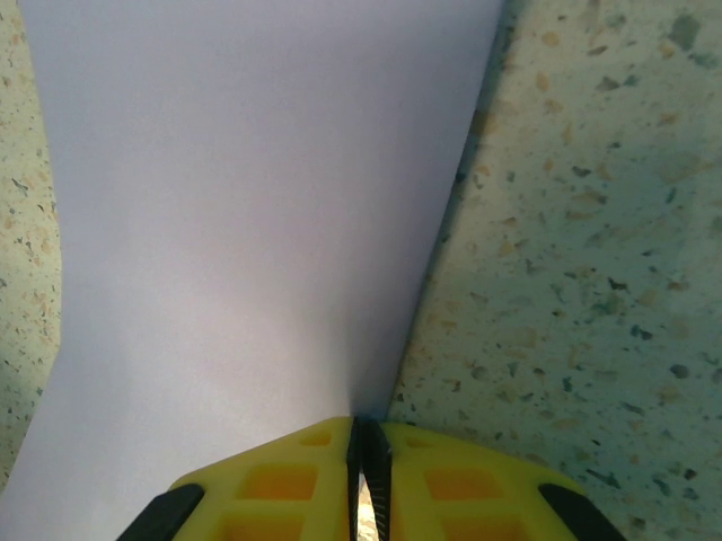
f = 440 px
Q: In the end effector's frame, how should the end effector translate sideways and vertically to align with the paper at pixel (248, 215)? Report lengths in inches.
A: left: 1.0 in, then up: 1.7 in
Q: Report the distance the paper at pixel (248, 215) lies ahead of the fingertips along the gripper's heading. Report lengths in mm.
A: 21 mm
